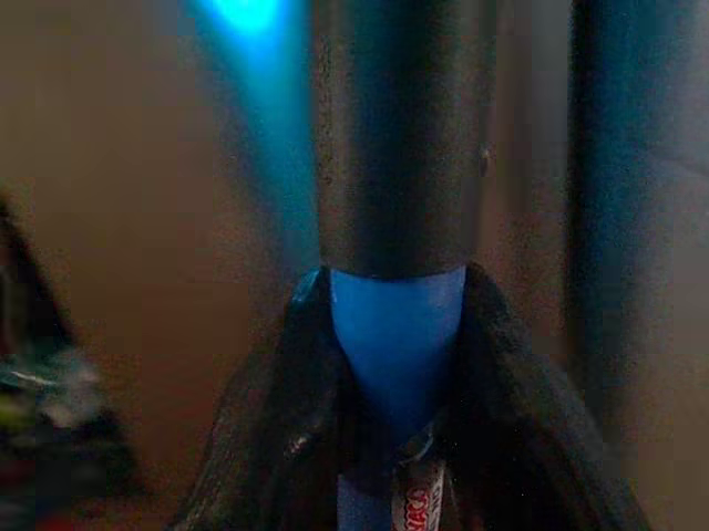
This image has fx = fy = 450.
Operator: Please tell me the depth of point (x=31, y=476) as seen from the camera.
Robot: about 87.9 cm
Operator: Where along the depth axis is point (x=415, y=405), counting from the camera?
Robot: about 7.1 cm
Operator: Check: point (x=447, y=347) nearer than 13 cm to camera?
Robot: yes
